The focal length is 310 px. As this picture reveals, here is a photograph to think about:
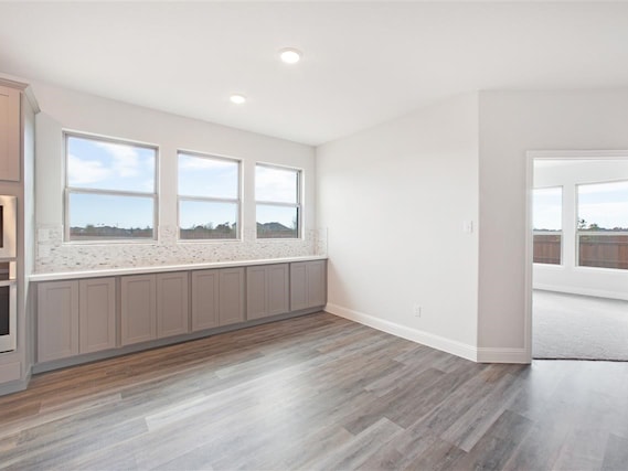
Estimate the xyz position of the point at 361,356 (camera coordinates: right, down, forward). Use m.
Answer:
(0.50, 1.26, 3.17)

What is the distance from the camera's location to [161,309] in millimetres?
3469

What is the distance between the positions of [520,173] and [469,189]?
48cm

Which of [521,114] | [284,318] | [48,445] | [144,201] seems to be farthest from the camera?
[284,318]

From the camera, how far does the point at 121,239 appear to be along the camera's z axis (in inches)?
144

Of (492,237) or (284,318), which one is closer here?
(492,237)

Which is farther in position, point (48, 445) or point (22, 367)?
point (22, 367)

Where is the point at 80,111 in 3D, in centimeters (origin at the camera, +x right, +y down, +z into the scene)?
(-243, -129, 331)

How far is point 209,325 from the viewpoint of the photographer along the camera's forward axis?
378 cm

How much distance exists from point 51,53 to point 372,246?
12.2ft

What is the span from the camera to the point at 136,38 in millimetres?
2339

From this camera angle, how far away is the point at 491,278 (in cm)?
301

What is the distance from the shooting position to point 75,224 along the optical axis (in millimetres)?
3412

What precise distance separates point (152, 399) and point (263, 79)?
2.89 metres

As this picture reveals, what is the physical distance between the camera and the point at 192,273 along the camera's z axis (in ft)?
12.1

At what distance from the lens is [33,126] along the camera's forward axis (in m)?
3.05

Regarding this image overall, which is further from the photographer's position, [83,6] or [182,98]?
[182,98]

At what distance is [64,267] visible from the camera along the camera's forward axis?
3257mm

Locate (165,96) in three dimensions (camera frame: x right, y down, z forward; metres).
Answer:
(-1.59, -1.49, 3.36)

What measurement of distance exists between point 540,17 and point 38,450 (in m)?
4.15

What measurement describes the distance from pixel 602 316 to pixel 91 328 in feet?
21.8

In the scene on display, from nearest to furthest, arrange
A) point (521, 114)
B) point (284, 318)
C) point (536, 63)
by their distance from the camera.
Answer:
point (536, 63) → point (521, 114) → point (284, 318)

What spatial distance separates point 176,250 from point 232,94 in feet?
6.57
